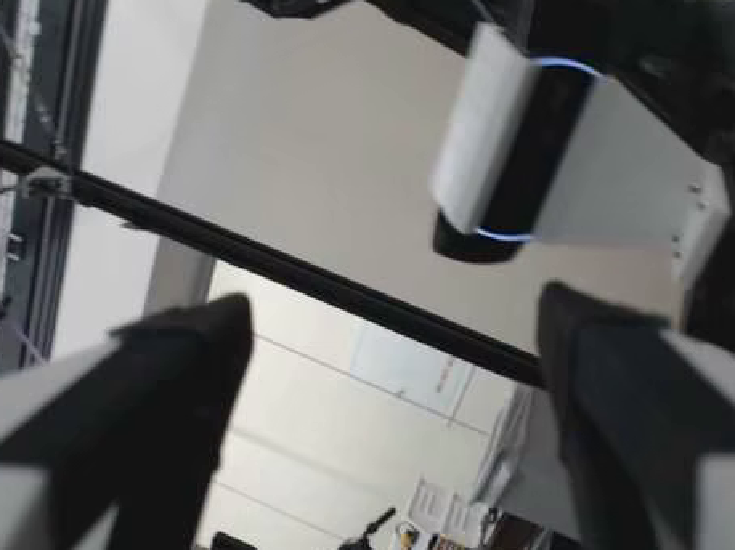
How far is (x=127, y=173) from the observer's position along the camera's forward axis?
339.7cm

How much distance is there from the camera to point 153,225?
0.88 m

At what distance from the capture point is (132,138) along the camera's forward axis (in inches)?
131.60

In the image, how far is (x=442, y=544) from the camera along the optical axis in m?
3.71

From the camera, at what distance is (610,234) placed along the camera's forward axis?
0.24 meters

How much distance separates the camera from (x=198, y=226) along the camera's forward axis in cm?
87.9

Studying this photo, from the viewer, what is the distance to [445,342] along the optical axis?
869mm

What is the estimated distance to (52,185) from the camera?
2.762 ft

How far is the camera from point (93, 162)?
11.112 feet
